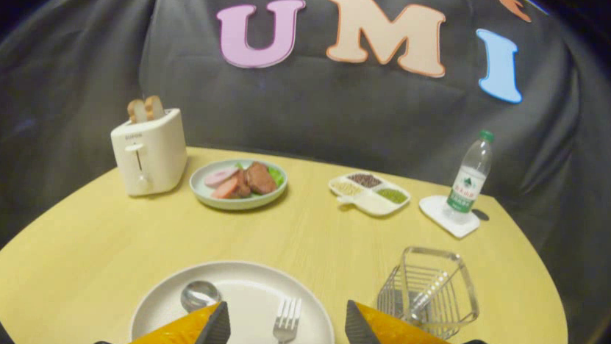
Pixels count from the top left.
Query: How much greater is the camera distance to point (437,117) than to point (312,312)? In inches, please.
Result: Around 17.2 inches deeper.
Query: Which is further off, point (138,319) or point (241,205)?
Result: Point (241,205) is the more distant one.
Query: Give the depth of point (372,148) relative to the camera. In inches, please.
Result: It's 29.9 inches away.
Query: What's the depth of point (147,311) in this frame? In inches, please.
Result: About 7.0 inches from the camera.
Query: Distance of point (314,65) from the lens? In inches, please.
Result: About 27.2 inches.
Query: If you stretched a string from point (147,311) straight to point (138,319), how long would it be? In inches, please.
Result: That's roughly 0.7 inches.
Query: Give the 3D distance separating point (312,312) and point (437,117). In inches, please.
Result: It comes to 28.0 inches.
